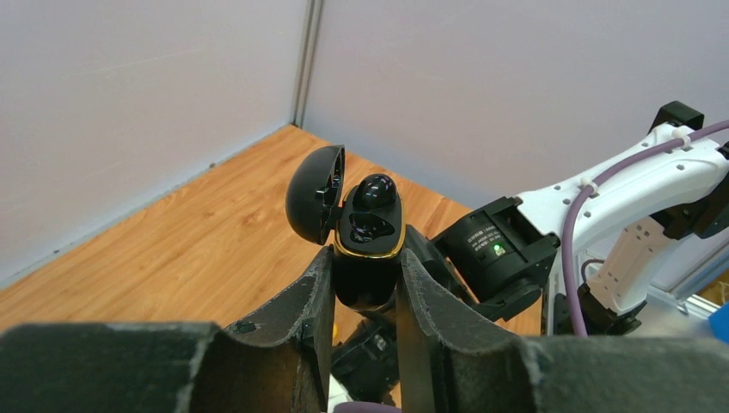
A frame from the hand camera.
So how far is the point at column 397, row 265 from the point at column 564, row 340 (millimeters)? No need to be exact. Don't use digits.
eighty-six millimetres
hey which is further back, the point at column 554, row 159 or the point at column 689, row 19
the point at column 554, row 159
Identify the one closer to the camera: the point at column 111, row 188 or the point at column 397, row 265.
the point at column 397, row 265
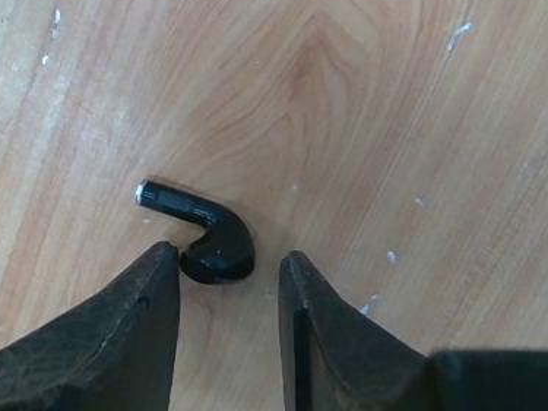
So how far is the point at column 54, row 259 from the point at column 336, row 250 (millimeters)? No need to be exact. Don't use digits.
sixty-nine millimetres
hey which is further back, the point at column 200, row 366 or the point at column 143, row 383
the point at column 200, row 366
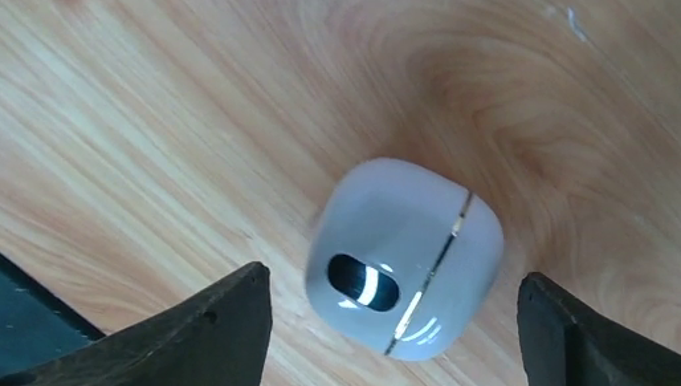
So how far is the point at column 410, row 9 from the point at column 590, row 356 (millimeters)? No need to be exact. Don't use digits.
eighty millimetres
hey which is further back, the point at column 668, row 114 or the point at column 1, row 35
the point at column 1, row 35
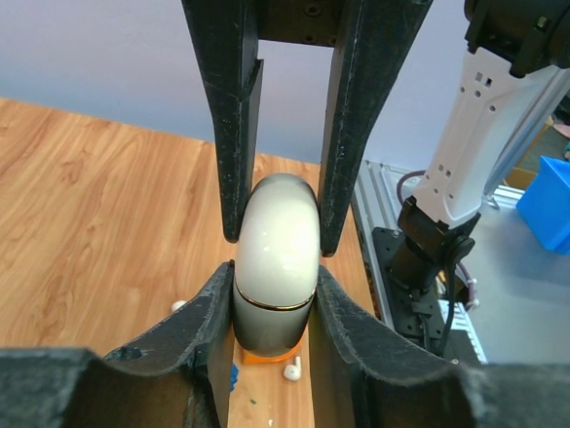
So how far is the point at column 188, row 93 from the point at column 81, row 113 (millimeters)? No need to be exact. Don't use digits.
two hundred three millimetres
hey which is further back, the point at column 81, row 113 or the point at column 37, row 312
the point at column 81, row 113
